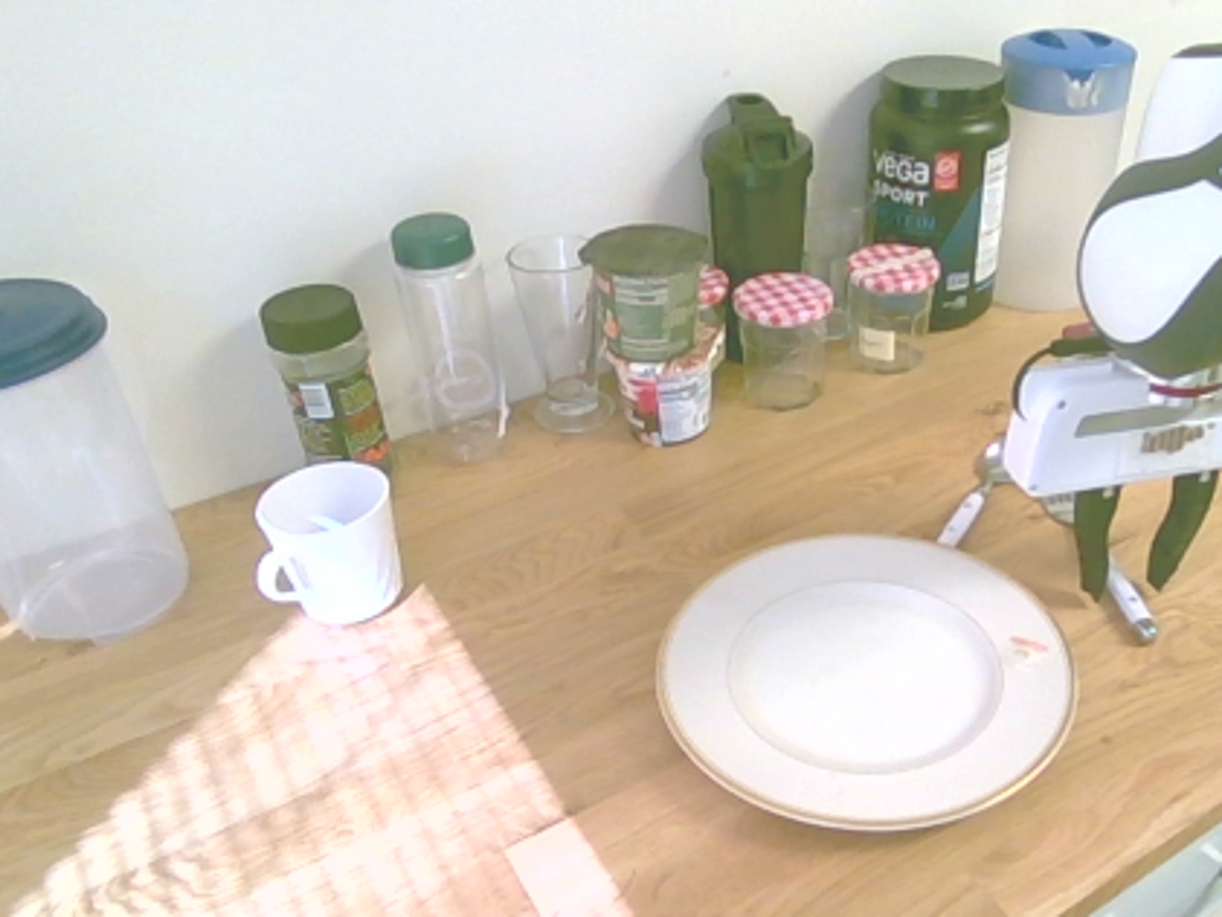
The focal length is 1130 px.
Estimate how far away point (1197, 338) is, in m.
0.50
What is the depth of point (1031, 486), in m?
0.69
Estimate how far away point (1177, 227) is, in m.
0.48
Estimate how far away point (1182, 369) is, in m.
0.52
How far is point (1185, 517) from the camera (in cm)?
73.9
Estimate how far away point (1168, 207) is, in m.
0.49
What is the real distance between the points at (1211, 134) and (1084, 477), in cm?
20.8
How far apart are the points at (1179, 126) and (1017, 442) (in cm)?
19.3
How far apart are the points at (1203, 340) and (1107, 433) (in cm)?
18.2
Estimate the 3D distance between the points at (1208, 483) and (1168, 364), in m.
0.24
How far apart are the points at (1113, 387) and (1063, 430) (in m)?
0.04
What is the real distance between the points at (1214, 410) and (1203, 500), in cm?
7.0
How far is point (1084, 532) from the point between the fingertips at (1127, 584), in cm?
6.8
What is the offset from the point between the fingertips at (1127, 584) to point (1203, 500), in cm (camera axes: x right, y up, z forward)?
3.7, 5.7, -3.9
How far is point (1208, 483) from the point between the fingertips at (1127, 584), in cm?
9.0
